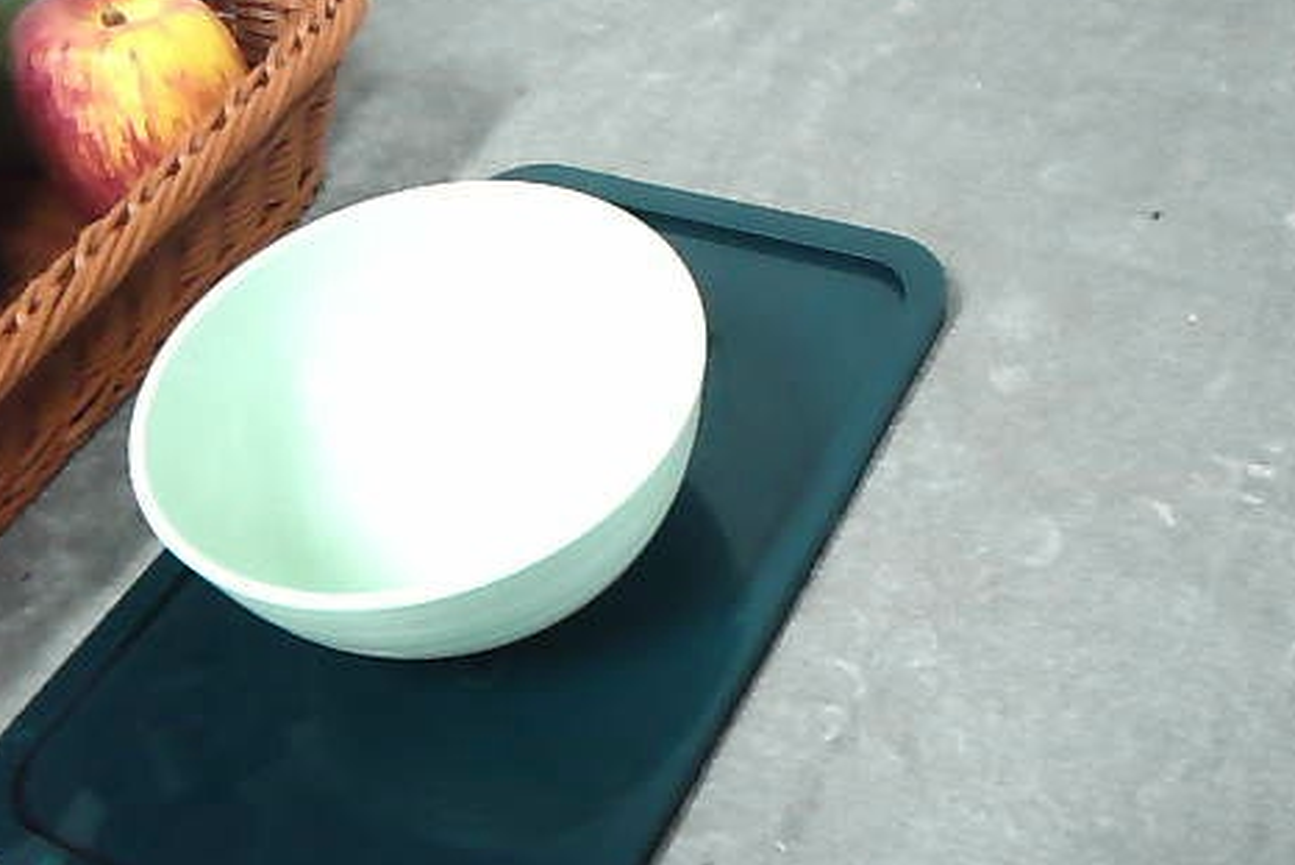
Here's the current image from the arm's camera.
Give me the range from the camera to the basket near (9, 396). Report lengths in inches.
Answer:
13.4 inches
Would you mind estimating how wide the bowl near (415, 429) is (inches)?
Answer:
5.1 inches
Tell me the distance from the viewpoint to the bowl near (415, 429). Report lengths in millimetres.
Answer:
339 millimetres
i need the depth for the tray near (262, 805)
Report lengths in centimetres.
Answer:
29.7 centimetres
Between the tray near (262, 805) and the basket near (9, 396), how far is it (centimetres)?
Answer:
14.0 centimetres
